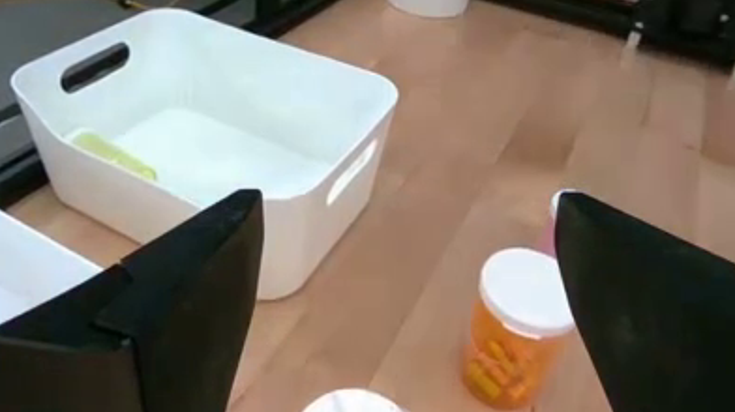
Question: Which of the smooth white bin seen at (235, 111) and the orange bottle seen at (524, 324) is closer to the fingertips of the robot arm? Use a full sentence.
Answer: Between the orange bottle seen at (524, 324) and the smooth white bin seen at (235, 111), the end-of-arm tool is nearest to the orange bottle.

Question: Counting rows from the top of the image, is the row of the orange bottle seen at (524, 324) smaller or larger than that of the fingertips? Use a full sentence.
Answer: The row number is larger for the orange bottle seen at (524, 324).

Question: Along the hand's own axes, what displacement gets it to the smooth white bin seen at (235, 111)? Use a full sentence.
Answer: It's 0.099 m to the left, 0.090 m down and 0.320 m forward.

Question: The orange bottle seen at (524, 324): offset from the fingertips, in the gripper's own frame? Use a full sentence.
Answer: Move the gripper 0.058 m to the right, 0.109 m down and 0.108 m forward.

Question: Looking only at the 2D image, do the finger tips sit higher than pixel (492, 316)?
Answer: Yes.

